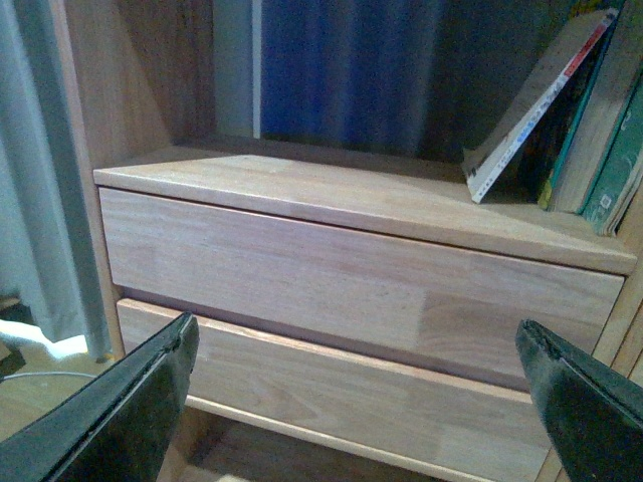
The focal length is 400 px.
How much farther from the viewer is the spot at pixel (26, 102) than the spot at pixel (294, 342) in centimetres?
31.0 centimeters
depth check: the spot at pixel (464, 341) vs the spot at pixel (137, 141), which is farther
The spot at pixel (137, 141)
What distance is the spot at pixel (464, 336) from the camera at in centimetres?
42.2 centimeters
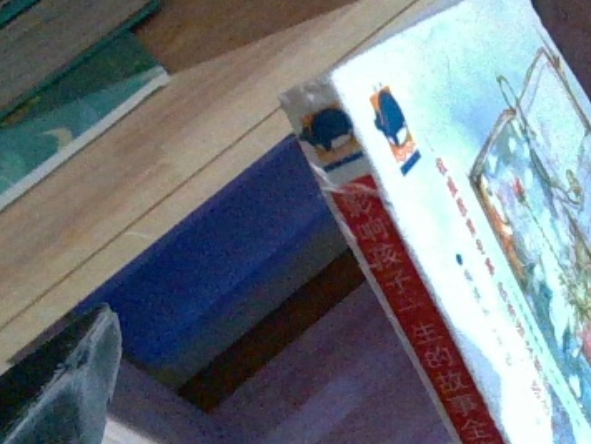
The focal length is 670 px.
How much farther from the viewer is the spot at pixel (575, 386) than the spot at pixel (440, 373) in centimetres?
2.8 centimeters
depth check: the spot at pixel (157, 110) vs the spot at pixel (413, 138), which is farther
The spot at pixel (157, 110)
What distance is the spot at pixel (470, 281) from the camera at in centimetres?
12.2 centimeters
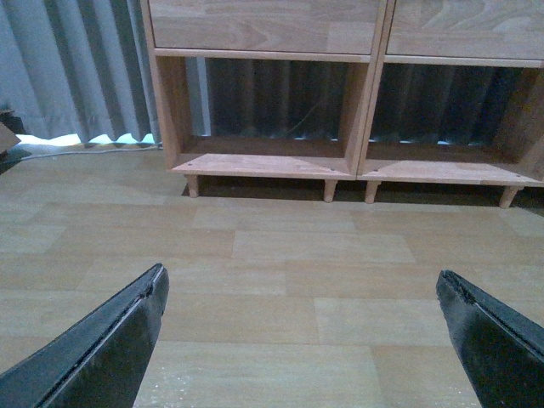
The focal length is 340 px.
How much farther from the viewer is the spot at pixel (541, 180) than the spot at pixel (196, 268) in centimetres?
26.8 centimeters
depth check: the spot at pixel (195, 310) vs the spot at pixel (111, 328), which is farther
The spot at pixel (195, 310)
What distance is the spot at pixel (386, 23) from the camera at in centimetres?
84.7 centimeters
